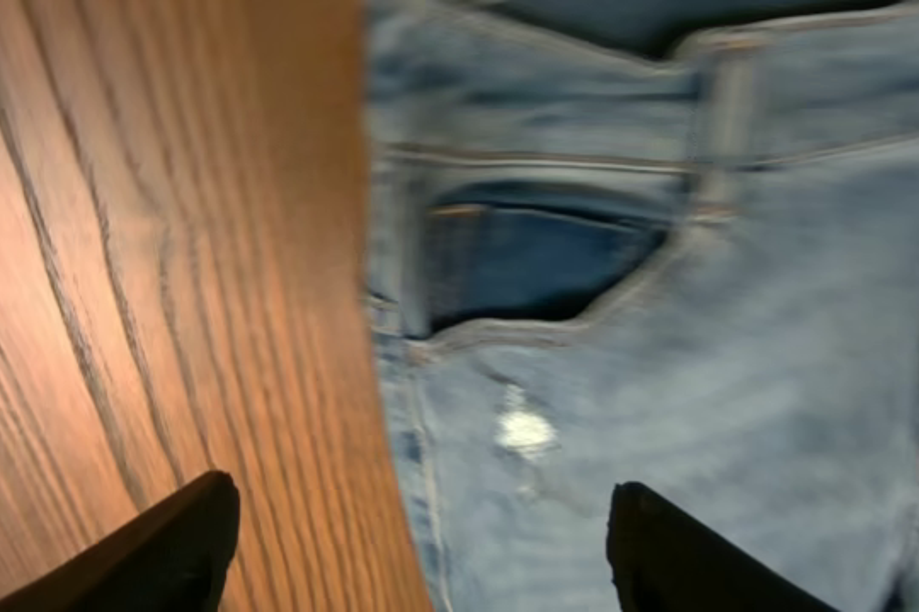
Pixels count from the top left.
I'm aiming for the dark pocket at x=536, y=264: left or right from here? Right
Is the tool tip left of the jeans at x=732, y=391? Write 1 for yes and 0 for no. 1
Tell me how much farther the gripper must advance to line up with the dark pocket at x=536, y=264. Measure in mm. 99 millimeters
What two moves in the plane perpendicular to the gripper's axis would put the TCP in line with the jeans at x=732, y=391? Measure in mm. Right: 119 millimeters, down: 52 millimeters
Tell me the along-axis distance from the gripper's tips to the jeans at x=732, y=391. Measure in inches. 4.2 inches
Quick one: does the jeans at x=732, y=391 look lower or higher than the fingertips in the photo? Higher
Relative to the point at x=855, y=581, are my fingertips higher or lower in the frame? Higher
